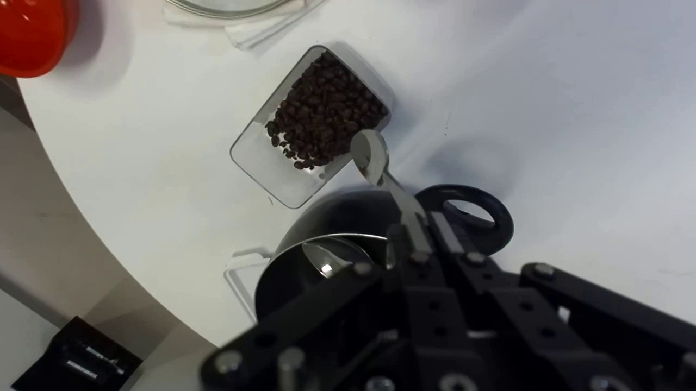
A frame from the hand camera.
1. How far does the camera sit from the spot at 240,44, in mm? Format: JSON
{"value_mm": 373}
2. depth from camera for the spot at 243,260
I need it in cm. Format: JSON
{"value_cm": 54.1}
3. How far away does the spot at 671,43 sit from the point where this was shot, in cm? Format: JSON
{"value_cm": 30.9}
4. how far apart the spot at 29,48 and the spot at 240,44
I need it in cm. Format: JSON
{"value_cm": 25.1}
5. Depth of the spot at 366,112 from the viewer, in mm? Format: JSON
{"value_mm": 345}
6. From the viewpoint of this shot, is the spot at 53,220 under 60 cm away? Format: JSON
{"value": false}
